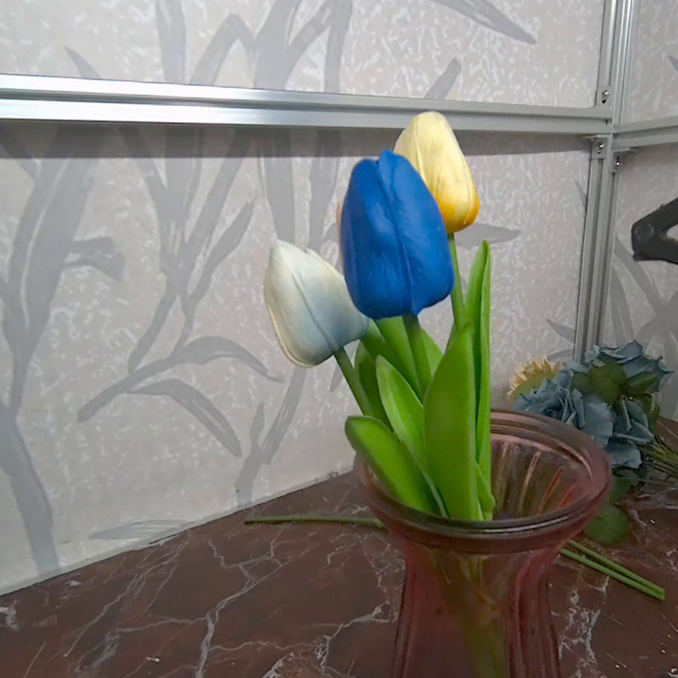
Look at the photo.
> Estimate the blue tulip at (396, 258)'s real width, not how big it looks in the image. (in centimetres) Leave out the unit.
2.9
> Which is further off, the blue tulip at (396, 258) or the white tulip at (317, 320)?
white tulip
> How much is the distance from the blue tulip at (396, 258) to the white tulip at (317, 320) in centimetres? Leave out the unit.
5.9
